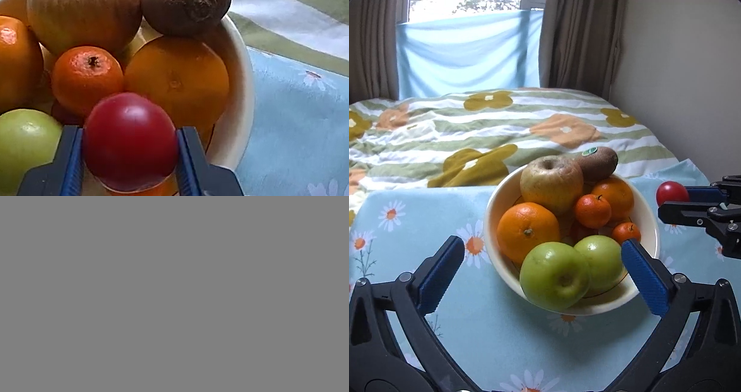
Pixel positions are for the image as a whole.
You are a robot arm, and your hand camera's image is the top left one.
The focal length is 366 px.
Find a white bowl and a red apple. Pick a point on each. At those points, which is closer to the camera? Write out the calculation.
White bowl: pixel (236, 57), depth ≈ 20.2 cm
Red apple: pixel (130, 140), depth ≈ 10.2 cm
Compare the depths: 10.2 < 20.2
Closer: red apple
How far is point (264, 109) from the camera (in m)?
0.217
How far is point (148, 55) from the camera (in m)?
0.191
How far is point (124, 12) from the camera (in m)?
0.206
